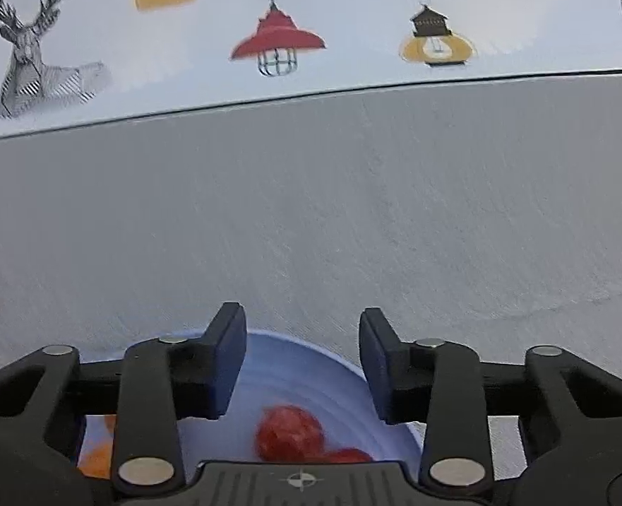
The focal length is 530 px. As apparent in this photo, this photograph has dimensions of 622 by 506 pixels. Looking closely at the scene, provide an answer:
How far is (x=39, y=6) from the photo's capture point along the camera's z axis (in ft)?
1.444

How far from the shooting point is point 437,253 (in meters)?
0.303

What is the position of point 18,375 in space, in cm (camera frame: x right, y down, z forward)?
(-5.0, 2.2, 8.0)

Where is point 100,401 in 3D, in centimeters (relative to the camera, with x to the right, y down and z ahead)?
(-3.7, 2.7, 8.7)

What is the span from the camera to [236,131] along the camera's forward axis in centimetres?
38.2

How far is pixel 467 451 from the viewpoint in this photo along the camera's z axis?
0.215 ft

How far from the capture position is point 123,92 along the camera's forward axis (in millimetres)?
422

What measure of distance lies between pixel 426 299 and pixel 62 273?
0.743ft

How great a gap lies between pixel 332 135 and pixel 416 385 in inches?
11.46

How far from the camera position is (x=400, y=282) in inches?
11.61

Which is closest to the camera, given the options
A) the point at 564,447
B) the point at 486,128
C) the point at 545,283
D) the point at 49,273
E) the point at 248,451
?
the point at 564,447

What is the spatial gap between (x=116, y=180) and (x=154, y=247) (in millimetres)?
76

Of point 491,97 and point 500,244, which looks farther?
point 491,97

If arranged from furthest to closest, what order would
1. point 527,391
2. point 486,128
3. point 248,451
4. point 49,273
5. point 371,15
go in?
point 371,15, point 486,128, point 49,273, point 248,451, point 527,391

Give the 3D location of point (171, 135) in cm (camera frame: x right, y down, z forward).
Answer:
(-10.6, -8.8, 38.7)

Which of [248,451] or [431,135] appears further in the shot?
[431,135]

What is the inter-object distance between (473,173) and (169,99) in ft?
0.812

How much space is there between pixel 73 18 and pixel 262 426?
0.422 meters

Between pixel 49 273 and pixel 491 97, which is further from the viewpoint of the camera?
pixel 491 97

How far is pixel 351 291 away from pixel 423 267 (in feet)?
0.143

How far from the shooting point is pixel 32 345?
0.942 feet

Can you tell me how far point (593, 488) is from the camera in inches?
2.10

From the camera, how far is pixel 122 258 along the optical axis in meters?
0.323
